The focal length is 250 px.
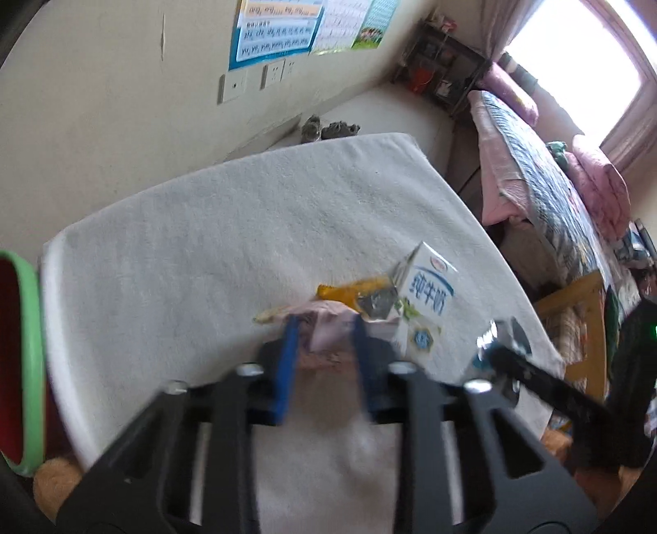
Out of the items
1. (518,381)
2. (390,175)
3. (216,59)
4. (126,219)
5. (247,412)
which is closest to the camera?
(247,412)

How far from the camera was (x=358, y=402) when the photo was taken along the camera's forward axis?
0.580ft

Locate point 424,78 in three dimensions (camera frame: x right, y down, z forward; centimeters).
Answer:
(89.5, -165.8, 176.5)

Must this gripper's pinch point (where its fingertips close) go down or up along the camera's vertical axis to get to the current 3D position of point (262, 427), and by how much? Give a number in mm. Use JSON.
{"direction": "down", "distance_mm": 87}

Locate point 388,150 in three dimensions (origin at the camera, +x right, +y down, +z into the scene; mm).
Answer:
(93, -163, 351)

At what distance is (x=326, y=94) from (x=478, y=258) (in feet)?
3.727

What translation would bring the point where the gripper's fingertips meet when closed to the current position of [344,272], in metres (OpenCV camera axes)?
(0.016, -0.022, 0.099)

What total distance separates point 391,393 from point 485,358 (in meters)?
0.138

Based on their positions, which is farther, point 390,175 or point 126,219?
point 390,175

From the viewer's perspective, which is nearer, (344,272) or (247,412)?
(247,412)

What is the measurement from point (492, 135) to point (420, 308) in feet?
3.076

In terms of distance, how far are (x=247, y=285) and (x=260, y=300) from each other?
16 millimetres

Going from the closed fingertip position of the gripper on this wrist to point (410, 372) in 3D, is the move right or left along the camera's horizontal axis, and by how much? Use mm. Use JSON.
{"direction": "right", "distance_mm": 28}

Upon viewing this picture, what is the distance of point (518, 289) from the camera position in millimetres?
303

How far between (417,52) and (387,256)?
2.512m

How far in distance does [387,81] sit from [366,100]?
2.330 feet

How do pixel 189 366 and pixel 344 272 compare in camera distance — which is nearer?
pixel 189 366

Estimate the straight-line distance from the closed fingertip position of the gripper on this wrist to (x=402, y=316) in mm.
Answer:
75

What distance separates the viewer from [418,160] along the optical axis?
36.3cm

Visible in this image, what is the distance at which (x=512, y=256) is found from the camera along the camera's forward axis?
50.5cm

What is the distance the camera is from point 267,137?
882 millimetres

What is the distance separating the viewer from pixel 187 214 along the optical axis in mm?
208

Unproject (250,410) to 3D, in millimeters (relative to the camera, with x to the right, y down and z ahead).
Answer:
(-24, 47, 65)

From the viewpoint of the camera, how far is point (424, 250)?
221 millimetres

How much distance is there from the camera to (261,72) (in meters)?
0.583

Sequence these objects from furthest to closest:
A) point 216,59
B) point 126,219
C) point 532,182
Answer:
1. point 532,182
2. point 216,59
3. point 126,219

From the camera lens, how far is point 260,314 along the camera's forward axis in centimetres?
18.8
